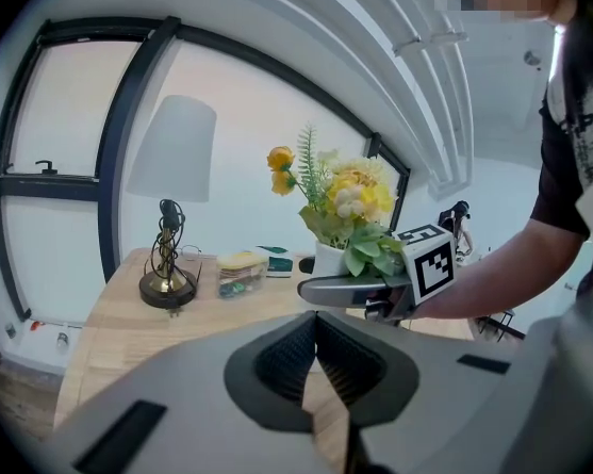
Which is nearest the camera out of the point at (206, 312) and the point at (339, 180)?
point at (339, 180)
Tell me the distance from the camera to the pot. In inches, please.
7.3
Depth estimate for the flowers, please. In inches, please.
6.7
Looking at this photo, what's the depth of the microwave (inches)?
No microwave in view
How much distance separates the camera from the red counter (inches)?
Not in the image
